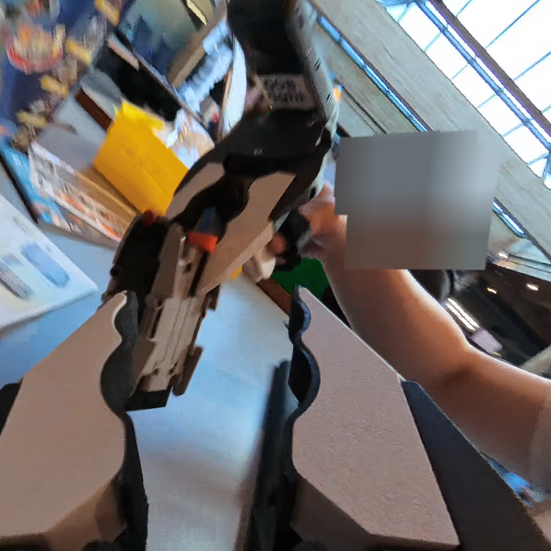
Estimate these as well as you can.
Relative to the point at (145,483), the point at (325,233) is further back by 10.5 centimetres.
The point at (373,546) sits 6.0 centimetres from the camera.
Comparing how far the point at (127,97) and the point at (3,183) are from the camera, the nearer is the point at (3,183).
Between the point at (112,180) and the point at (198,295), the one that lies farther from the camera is the point at (112,180).
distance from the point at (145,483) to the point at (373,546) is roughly 21.8 centimetres
